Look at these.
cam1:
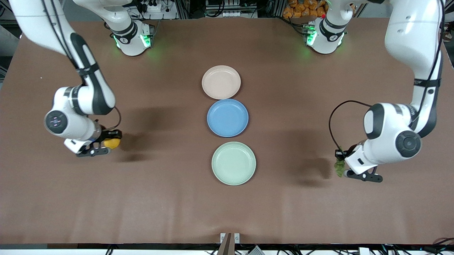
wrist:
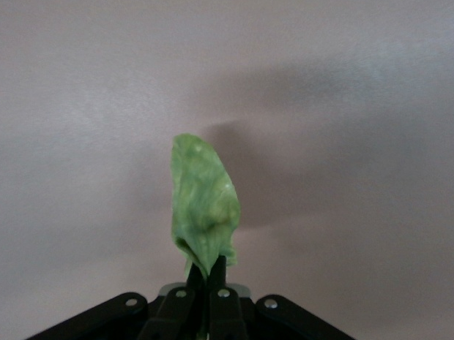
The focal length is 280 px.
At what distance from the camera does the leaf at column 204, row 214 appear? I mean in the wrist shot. 157 millimetres
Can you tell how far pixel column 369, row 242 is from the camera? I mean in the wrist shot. 262 millimetres
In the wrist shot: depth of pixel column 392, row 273 269 millimetres
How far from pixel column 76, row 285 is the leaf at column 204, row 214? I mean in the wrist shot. 181 millimetres
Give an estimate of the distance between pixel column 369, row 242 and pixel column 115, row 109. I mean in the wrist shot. 254 millimetres
